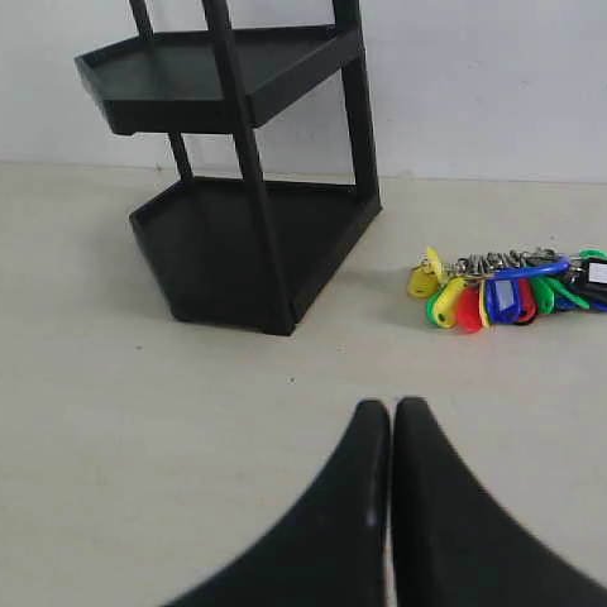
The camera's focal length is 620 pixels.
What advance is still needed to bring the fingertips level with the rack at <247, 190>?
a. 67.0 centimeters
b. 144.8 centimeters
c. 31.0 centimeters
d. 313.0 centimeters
c
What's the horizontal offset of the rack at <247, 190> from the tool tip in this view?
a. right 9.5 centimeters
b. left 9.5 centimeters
b
